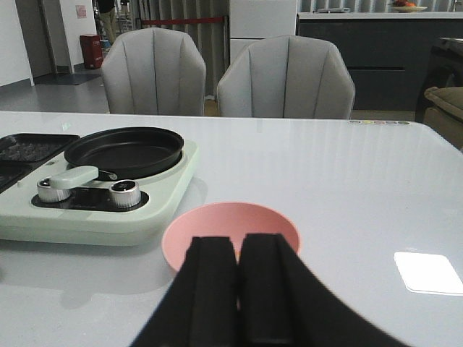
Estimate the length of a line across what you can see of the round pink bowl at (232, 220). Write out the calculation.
Actual size: about 13.0 cm
Edges: (161, 242), (291, 221)
Size in the image = sqrt((291 - 161)^2 + (242 - 221)^2) = 132 px
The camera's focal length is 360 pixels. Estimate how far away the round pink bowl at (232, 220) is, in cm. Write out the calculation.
Depth = focal length * actual size / size in the image = 360 * 13.0 / 132 = 35.5 cm
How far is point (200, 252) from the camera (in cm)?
10.4
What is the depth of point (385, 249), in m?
0.412
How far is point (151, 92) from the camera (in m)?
1.805
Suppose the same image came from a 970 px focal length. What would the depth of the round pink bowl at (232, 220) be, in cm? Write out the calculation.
Depth = focal length * actual size / size in the image = 970 * 13.0 / 132 = 95.5 cm
